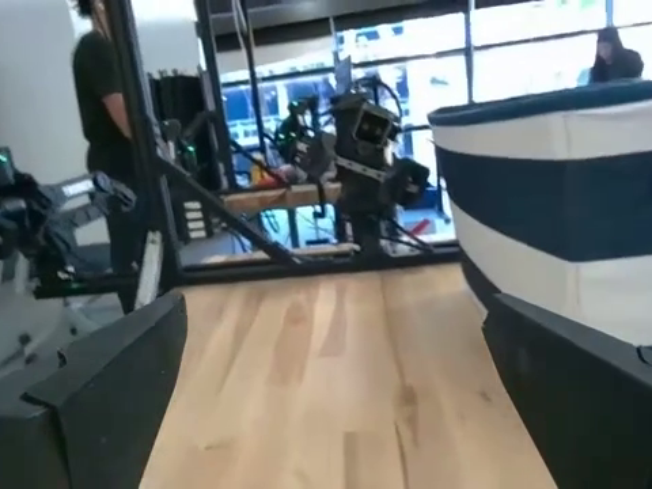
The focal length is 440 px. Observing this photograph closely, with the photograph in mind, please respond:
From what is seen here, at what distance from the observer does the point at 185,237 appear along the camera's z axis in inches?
33.23

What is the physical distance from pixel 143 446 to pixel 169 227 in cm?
74.5

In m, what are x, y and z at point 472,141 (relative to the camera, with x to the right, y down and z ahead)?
(0.120, -0.085, 0.371)

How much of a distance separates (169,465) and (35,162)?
13.125 ft

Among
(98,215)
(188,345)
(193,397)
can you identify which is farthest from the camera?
(98,215)

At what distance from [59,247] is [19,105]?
3457 millimetres

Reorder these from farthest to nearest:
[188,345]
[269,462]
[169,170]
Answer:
[169,170] → [188,345] → [269,462]

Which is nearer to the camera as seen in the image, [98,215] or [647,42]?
[98,215]

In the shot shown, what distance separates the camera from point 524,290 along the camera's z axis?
36.5 centimetres

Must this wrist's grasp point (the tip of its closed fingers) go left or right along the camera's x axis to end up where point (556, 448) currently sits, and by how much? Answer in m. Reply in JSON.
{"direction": "right", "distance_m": 0.038}

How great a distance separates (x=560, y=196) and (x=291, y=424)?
0.946 feet

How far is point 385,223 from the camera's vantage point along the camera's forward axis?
743 millimetres

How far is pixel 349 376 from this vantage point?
46.3 cm

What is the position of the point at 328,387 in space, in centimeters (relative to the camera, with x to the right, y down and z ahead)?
(0.1, 14.5, 44.9)

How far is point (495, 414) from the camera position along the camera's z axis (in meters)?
0.381

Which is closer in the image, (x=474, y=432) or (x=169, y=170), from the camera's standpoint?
(x=474, y=432)

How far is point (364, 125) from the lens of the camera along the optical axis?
59.5 cm

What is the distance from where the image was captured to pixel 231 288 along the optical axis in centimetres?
76.7

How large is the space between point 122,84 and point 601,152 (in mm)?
694

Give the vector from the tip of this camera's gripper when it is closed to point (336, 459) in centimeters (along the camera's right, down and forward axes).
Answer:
(0.2, 15.2, 24.1)

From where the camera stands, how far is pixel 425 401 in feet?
1.344

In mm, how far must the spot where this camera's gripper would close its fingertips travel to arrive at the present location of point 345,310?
518

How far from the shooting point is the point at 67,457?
6.0 centimetres

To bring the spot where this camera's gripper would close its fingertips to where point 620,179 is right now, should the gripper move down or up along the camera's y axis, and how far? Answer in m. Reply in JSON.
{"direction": "up", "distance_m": 0.059}

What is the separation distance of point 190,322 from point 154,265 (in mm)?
169

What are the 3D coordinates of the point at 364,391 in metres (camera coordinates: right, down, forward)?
(0.037, 0.144, 0.434)

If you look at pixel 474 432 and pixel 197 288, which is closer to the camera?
pixel 474 432
